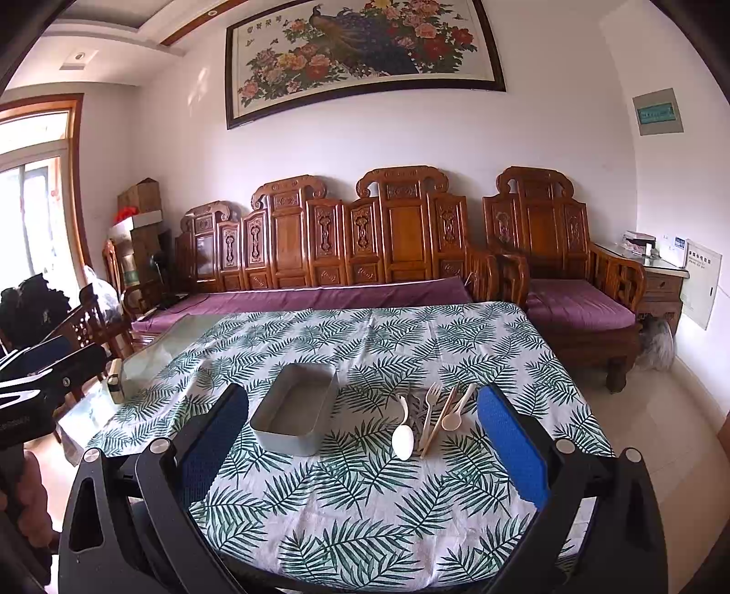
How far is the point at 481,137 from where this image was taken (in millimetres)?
1287

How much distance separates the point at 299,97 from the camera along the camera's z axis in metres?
1.348

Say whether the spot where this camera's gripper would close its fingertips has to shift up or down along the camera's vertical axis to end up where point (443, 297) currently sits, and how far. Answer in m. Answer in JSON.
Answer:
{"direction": "up", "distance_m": 0.089}

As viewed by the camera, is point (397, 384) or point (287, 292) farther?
point (287, 292)

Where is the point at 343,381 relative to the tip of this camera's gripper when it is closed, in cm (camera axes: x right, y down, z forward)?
(-4.5, 12.4, 47.7)

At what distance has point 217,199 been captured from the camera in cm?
170.5

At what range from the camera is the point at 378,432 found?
0.457 metres

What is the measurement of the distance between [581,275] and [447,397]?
4.662 ft

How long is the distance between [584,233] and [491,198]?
642 millimetres

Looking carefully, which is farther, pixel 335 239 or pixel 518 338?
pixel 335 239

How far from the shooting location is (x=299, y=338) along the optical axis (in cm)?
81.6

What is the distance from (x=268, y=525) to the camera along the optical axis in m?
0.291

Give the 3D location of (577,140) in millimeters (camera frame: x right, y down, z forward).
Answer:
(1329, -1041, 1125)

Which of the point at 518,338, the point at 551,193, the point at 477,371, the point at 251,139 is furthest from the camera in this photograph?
the point at 251,139

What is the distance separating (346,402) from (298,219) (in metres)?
1.340

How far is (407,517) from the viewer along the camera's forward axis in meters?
0.297

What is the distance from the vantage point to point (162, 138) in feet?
5.174

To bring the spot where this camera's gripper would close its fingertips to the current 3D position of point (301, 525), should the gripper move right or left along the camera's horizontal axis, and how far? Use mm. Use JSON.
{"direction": "left", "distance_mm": 86}

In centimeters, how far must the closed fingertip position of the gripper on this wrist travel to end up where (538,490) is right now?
8.9

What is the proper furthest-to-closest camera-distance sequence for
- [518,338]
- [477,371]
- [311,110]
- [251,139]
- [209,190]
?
[209,190]
[251,139]
[311,110]
[518,338]
[477,371]

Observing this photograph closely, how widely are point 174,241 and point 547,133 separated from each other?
279.2 cm

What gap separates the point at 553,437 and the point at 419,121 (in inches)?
62.98

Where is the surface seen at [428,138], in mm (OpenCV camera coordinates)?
(368, -963, 1353)

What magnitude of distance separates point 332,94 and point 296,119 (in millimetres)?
272

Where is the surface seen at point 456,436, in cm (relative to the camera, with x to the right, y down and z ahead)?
(15.9, 21.6, 42.5)

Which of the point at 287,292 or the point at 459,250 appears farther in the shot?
the point at 287,292

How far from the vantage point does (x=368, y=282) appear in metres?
1.590
